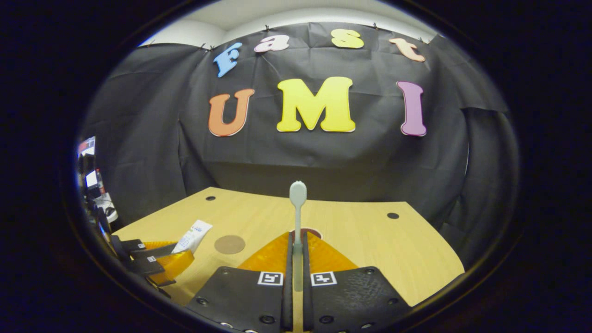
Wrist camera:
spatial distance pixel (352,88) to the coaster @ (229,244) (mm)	838
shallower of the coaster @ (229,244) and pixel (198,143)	coaster @ (229,244)
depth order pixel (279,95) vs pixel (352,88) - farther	pixel (279,95)
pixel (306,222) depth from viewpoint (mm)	504
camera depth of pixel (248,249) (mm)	332
